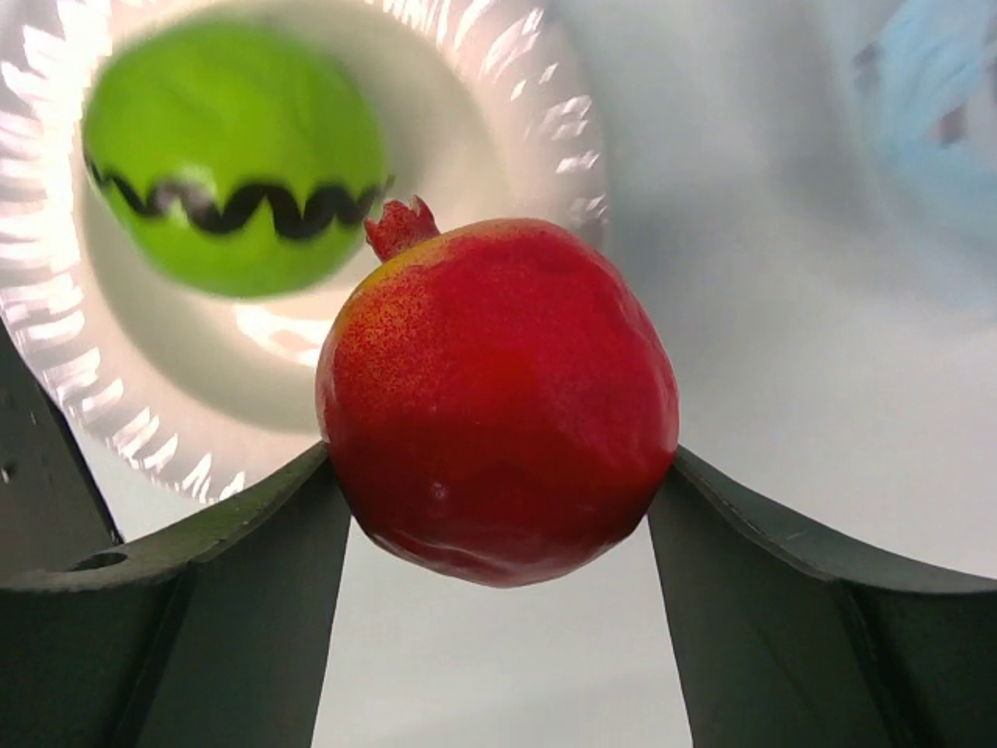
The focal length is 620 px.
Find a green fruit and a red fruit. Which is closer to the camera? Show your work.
Green fruit: pixel (234, 147), depth ≈ 15.5 cm
Red fruit: pixel (500, 393), depth ≈ 10.7 cm
Depths: 10.7 < 15.5
Closer to the camera: red fruit
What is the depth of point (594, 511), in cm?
11.6
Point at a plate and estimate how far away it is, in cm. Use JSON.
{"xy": [192, 382], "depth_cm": 22.3}
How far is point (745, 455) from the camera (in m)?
0.253
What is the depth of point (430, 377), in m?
0.108
